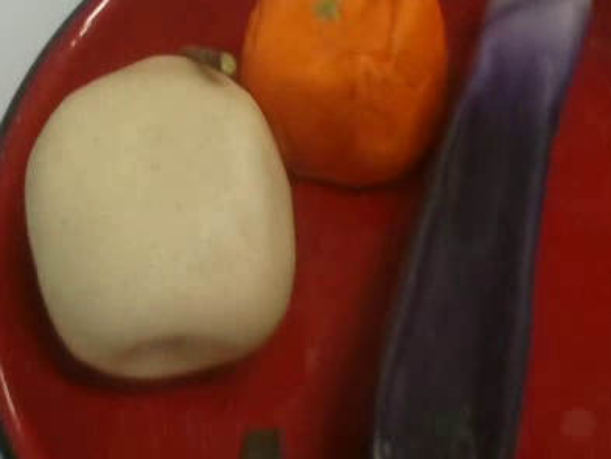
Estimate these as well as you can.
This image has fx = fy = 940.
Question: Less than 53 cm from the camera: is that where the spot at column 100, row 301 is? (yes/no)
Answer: Yes

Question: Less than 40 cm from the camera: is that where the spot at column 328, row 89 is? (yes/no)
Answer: Yes

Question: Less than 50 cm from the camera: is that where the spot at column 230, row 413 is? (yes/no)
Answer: Yes

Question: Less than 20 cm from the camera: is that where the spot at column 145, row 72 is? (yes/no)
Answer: No

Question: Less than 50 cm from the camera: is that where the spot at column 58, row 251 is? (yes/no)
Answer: Yes

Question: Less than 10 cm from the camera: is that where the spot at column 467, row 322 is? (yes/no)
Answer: No

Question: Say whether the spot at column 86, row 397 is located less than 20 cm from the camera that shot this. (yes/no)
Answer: No

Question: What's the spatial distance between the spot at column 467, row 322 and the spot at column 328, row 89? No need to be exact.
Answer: 7 cm

